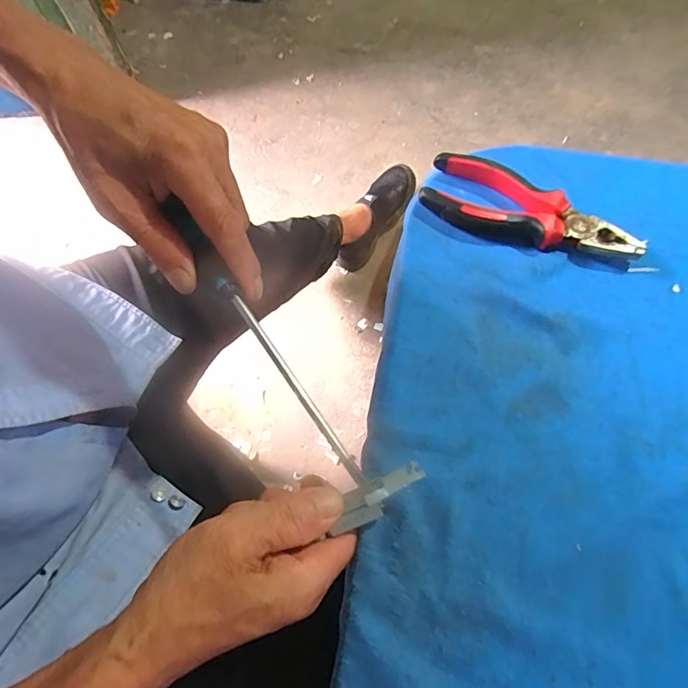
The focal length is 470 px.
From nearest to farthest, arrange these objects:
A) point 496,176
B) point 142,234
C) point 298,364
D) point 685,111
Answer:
1. point 142,234
2. point 496,176
3. point 298,364
4. point 685,111

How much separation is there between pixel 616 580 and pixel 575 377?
0.119 m

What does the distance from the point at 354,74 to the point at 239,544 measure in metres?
1.419

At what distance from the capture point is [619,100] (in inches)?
47.50

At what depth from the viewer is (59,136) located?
25.1 centimetres

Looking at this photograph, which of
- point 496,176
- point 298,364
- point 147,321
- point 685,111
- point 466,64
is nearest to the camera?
point 496,176

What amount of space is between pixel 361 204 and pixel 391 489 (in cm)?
84.1

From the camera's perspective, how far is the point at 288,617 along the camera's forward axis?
235 mm

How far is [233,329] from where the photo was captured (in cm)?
64.5

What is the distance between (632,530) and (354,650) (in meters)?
0.172

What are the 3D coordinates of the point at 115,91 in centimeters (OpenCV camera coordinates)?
(-12.2, -13.5, 24.9)

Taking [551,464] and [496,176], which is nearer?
[551,464]

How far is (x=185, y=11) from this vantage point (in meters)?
1.429

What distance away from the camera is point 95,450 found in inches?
14.31

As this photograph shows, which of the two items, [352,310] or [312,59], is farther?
[312,59]

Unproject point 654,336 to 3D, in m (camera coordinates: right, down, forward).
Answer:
(0.212, -0.005, 0.318)

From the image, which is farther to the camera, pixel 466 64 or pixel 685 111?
pixel 466 64

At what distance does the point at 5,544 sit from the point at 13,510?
2.9 centimetres

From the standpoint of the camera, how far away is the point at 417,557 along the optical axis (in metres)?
0.267

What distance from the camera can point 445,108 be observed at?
4.036ft

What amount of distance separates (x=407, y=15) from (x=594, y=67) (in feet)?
1.902

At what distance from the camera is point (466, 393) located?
30.7 centimetres

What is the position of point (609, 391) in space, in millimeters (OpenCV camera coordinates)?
(173, 31, 304)
